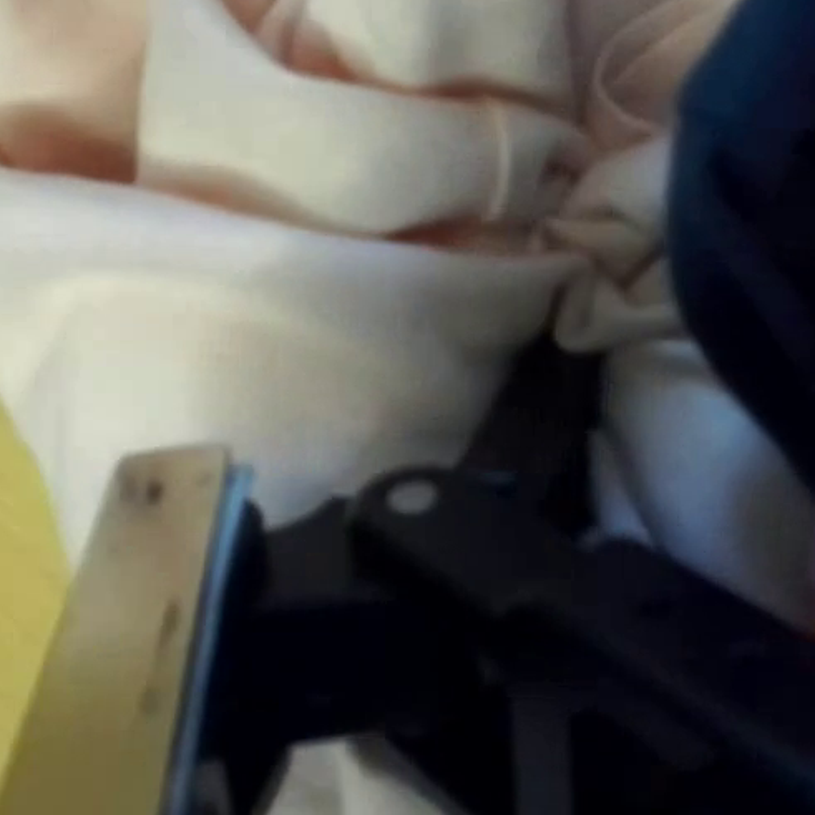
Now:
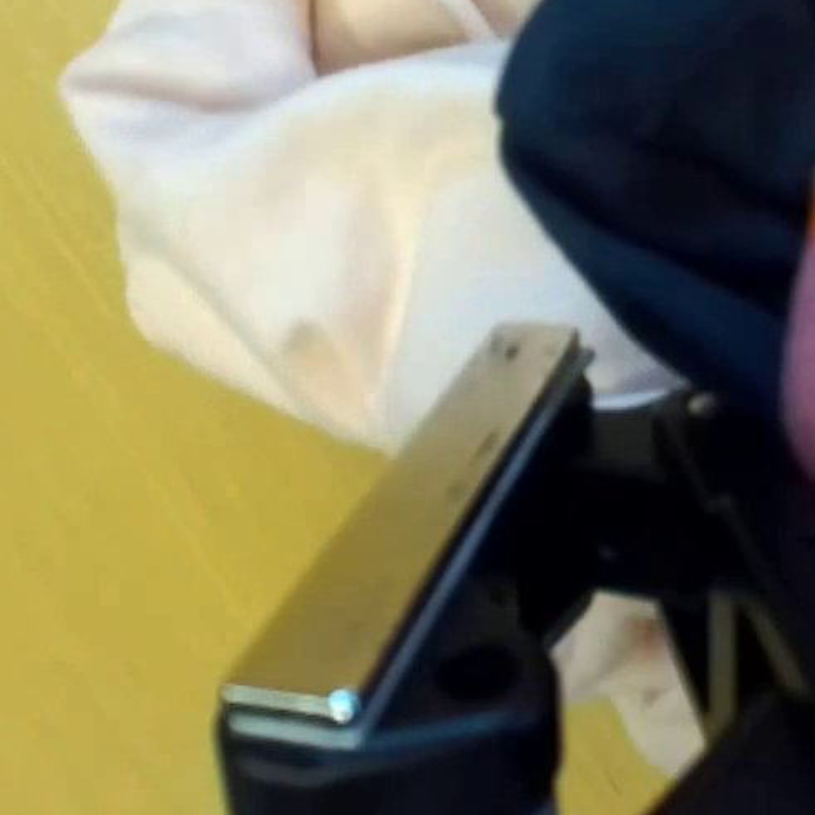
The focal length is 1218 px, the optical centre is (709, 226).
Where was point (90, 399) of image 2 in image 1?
out of view
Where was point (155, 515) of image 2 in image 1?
out of view
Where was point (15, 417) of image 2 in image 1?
out of view
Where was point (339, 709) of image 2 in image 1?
out of view
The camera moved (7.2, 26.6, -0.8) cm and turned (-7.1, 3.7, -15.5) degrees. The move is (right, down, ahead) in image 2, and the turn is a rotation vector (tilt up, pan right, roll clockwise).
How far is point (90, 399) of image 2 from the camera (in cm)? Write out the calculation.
Match in image 1: out of view, so can't triangulate
Depth ≈ 33.4 cm
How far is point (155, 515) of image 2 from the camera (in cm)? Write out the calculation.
Match in image 1: out of view, so can't triangulate
Depth ≈ 34.3 cm
